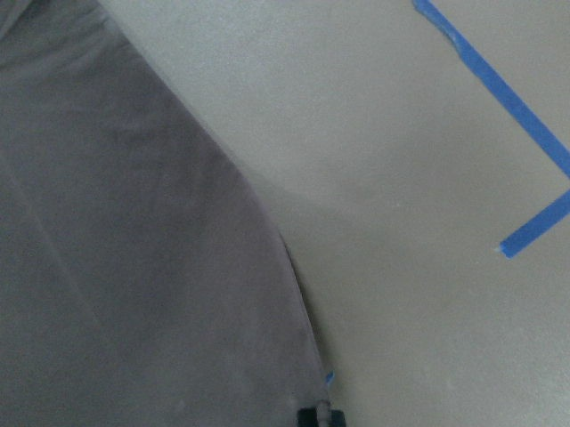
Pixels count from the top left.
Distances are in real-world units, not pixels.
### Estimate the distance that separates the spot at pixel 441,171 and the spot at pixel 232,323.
about 6.0 in

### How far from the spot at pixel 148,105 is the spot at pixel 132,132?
about 0.8 in

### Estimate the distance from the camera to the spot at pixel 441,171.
about 9.5 in

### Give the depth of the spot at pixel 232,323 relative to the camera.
about 9.5 in

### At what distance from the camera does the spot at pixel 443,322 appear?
about 9.2 in

